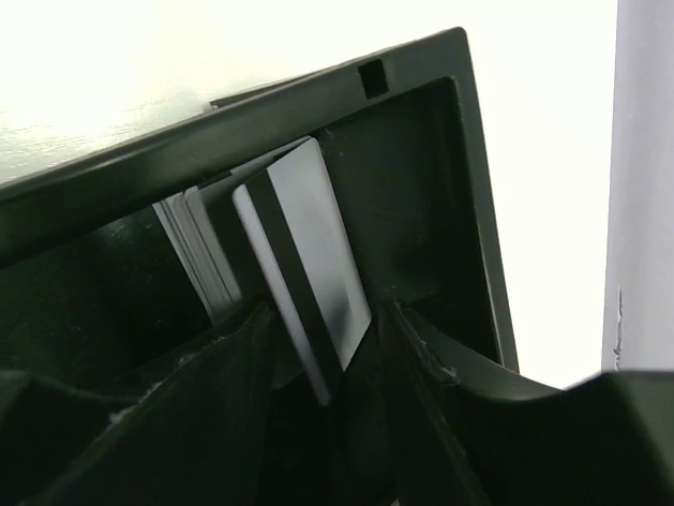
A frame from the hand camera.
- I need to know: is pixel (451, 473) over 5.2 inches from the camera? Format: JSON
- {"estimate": false}
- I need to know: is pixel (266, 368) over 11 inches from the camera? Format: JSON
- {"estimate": false}
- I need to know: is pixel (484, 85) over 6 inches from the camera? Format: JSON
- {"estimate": true}
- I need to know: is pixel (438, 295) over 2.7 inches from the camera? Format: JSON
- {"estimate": true}
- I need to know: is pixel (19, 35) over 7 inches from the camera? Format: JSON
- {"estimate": false}
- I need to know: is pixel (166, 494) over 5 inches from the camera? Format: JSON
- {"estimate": false}
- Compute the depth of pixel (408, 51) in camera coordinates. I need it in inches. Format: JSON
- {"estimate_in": 3.5}
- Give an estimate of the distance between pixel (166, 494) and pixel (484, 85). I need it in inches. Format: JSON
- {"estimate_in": 9.2}
